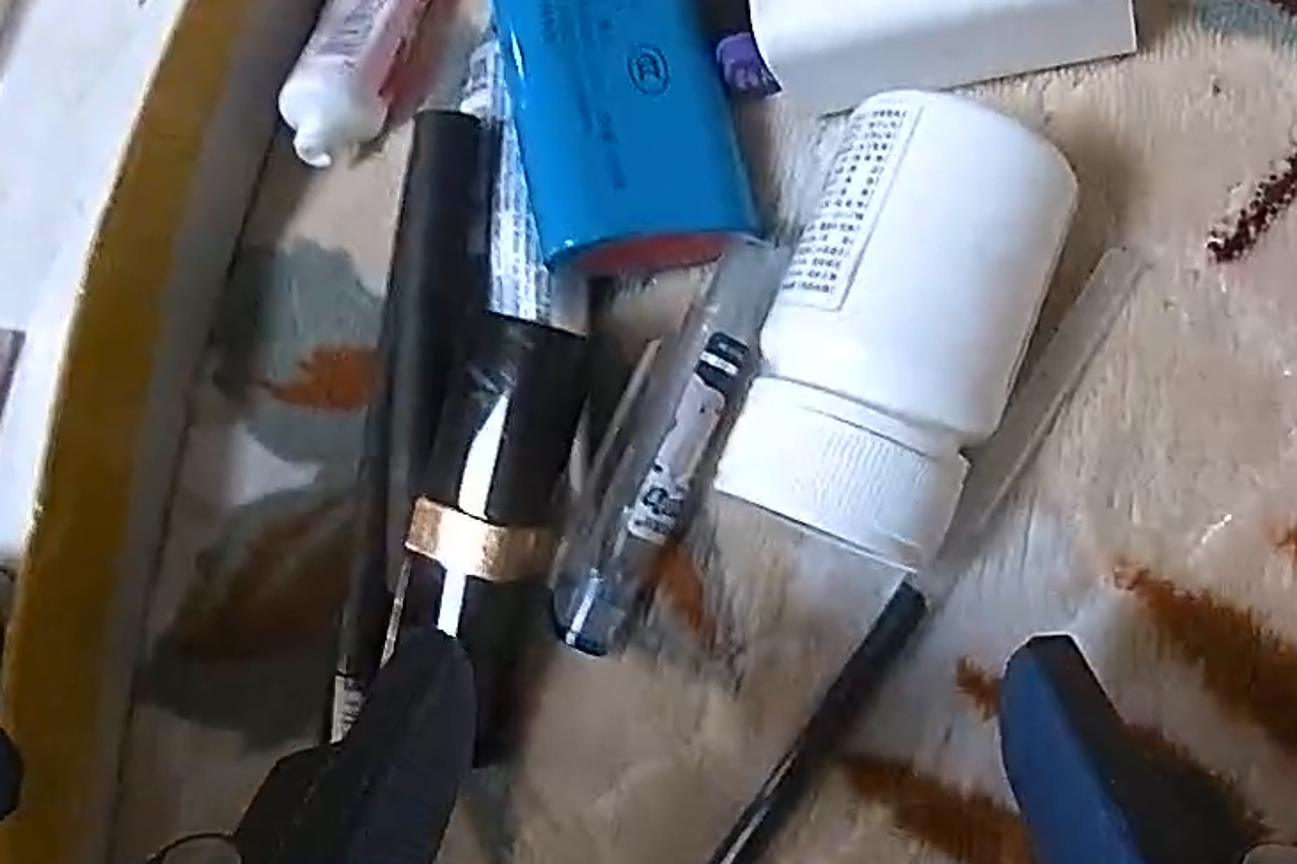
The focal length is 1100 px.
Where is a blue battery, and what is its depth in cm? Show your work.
Pixel: (611, 86)
Endpoints: (499, 115), (714, 60)
Span in pixels = sqrt((714 - 499)^2 + (115 - 60)^2) = 222 px
True span: about 3.6 cm
Distance = focal length * true span / span in pixels = 1100 * 3.6 / 222 = 17.8 cm
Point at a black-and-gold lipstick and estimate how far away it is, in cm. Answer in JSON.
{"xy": [492, 478], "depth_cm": 15.9}
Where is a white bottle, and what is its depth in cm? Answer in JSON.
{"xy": [902, 316], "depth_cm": 12.9}
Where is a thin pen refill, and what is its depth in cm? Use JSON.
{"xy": [795, 779], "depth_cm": 14.6}
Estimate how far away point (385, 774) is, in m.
0.092
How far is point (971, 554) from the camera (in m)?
0.146
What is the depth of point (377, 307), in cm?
20.8
